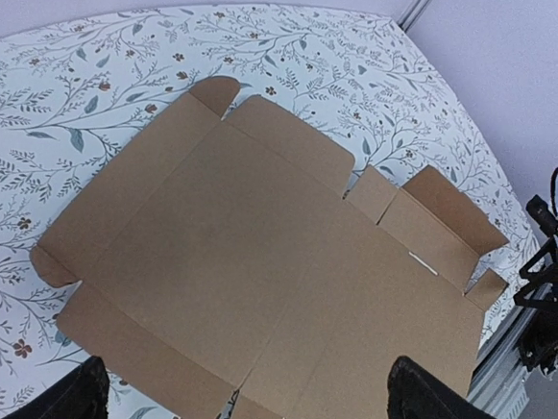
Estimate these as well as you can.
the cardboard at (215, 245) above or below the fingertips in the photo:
Above.
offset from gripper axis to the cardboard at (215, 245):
3 cm to the left, 8 cm down.
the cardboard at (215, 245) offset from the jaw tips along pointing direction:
23 cm.
